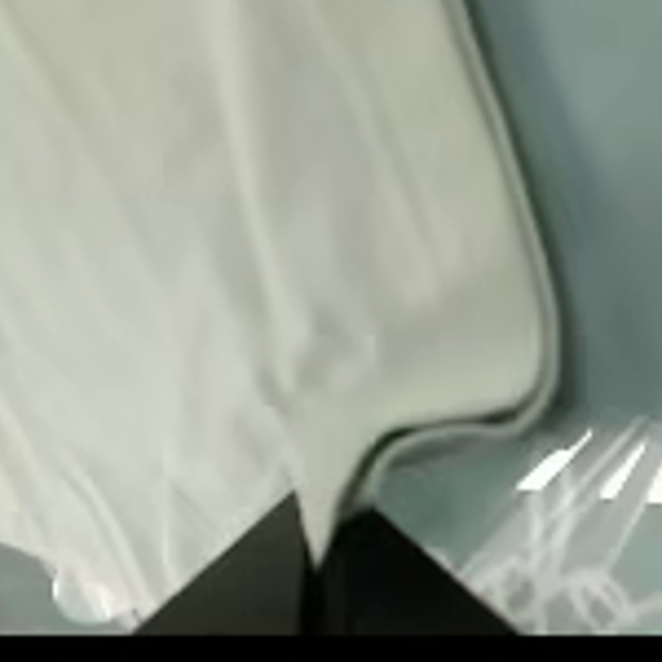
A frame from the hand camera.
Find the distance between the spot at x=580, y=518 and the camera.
The depth is 175 millimeters.

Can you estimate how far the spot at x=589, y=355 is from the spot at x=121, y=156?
Around 108 millimeters, point to point.

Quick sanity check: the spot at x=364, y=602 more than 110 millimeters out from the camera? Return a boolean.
True

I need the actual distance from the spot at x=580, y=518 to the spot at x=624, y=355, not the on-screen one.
My estimate is 38 millimeters.

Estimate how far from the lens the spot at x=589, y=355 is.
It's 156 millimeters away.

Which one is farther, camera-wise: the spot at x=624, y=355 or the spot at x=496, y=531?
Looks like the spot at x=496, y=531.

